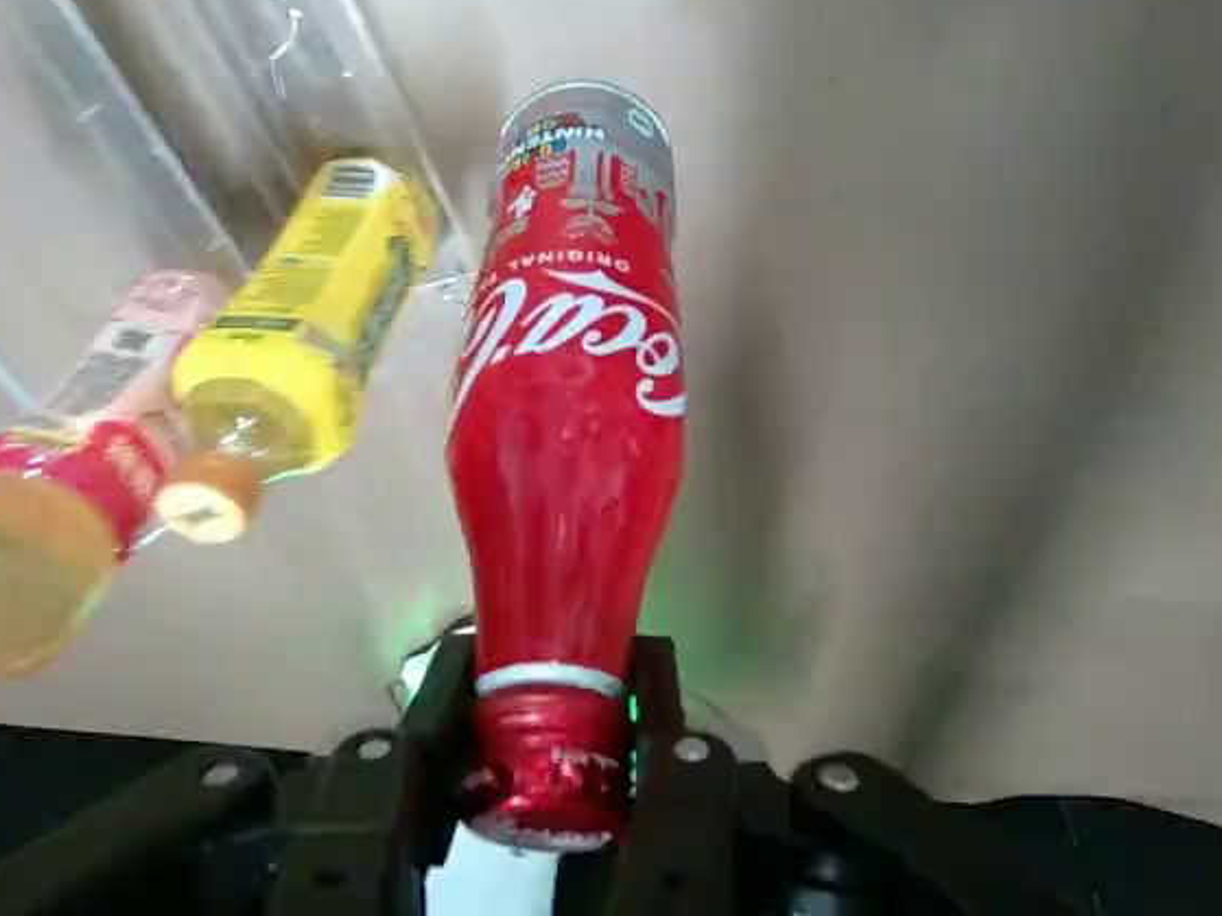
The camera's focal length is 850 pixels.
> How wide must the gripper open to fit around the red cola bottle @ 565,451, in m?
Just about 0.045 m.
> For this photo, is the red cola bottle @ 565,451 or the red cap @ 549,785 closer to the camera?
The red cap, by the look of it.
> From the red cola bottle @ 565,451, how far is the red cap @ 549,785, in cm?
About 5.5 cm, straight-line.
